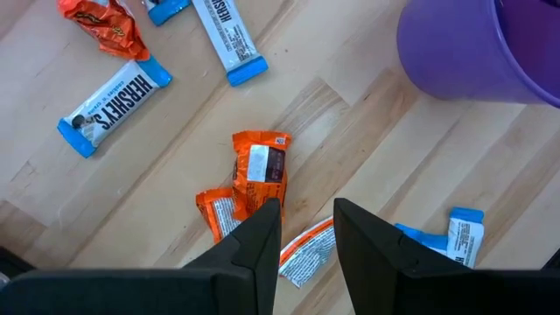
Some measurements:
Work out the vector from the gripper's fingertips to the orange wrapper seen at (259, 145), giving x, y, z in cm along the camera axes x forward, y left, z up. (12.0, 2.9, 3.1)
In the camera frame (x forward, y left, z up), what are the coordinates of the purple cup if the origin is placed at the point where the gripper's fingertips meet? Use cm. (4.5, -9.8, 8.2)
